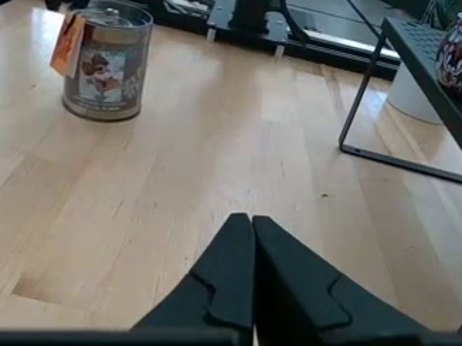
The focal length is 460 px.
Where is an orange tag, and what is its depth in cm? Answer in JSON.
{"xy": [65, 53], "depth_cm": 39.2}
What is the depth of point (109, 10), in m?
0.403
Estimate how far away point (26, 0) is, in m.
0.644
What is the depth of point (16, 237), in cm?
28.0
